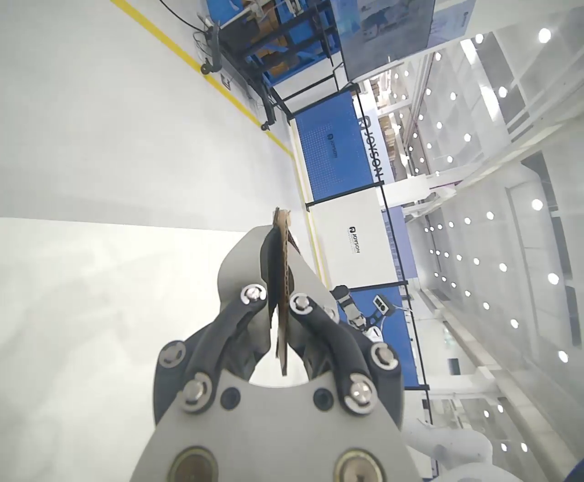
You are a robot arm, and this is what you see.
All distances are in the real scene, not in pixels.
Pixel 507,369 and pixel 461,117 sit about 537.2 centimeters from each other.
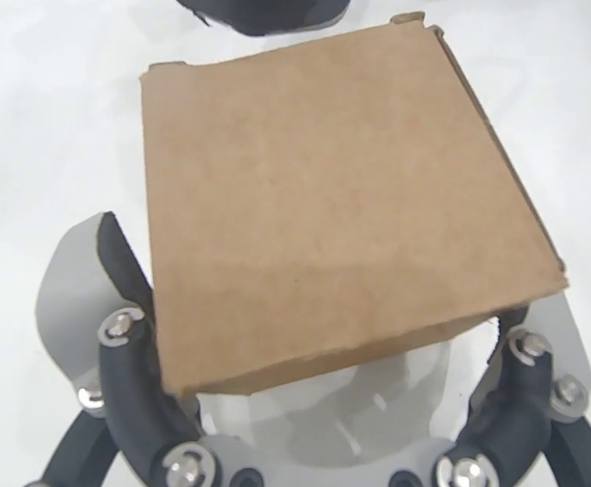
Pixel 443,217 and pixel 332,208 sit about 2.5 centimeters from each other.
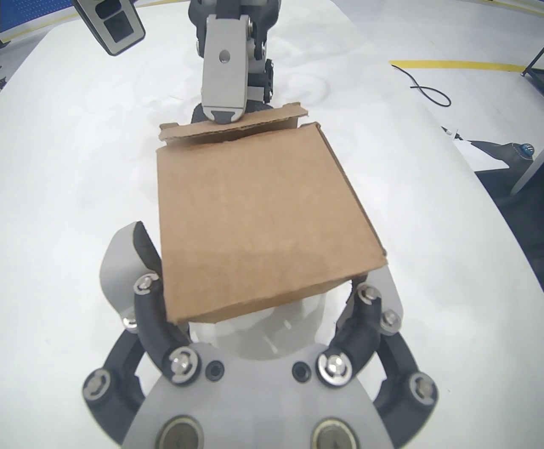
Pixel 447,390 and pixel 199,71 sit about 40.0 centimeters from each other.
